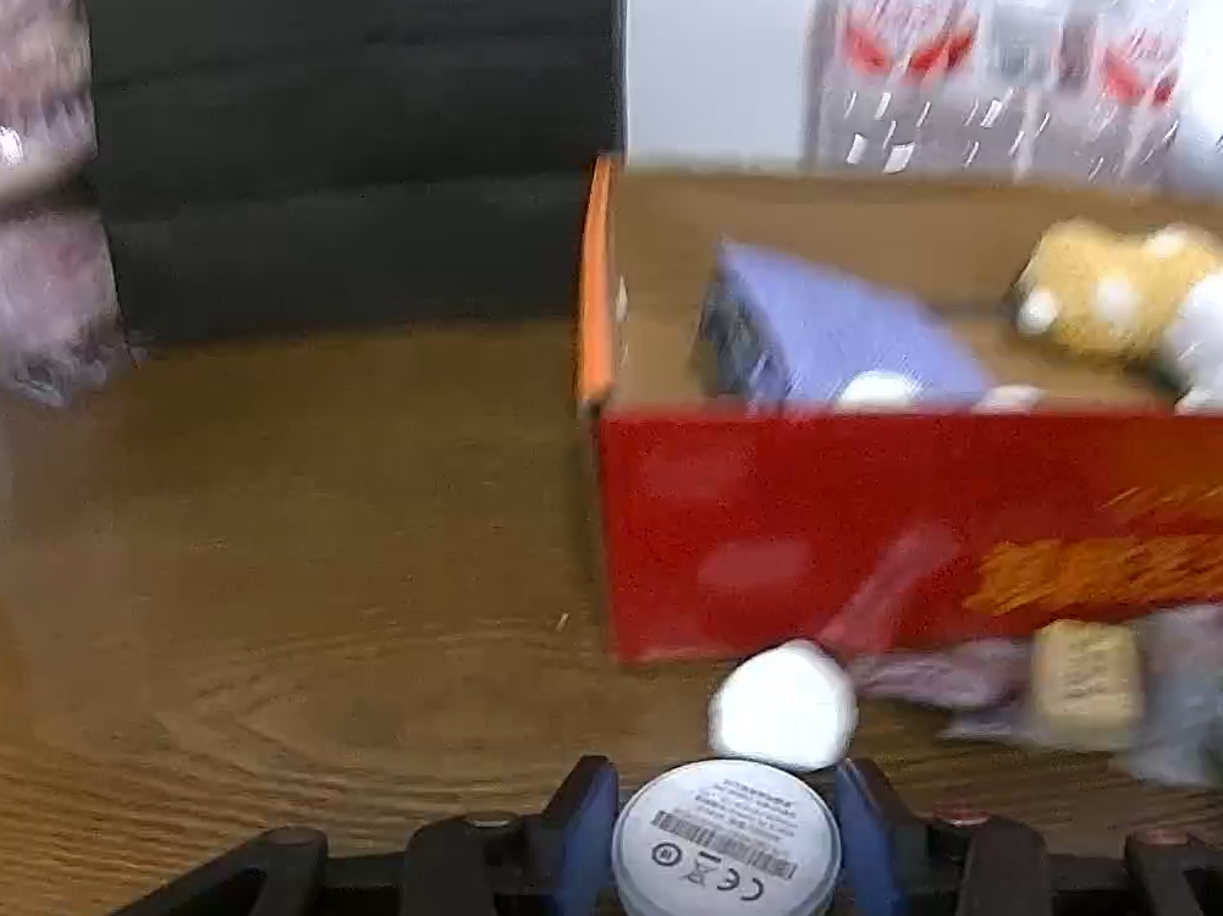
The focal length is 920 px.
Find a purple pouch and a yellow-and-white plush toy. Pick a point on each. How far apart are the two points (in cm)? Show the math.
Purple pouch: pixel (836, 329), depth ≈ 33.8 cm
Yellow-and-white plush toy: pixel (1140, 292), depth ≈ 34.5 cm
Difference across the image ≈ 13.4 cm
Depth difference = 34.5 - 33.8 = 0.7 cm
Total distance = √(difference across the image² + depth difference²) = √(13.4² + 0.7²) = 13.4 cm
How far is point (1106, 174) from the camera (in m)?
0.448
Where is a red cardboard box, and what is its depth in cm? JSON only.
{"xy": [981, 517], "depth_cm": 20.1}
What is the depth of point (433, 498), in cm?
28.0
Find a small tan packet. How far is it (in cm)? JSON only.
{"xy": [1084, 682], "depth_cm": 20.6}
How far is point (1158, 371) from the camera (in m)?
0.364
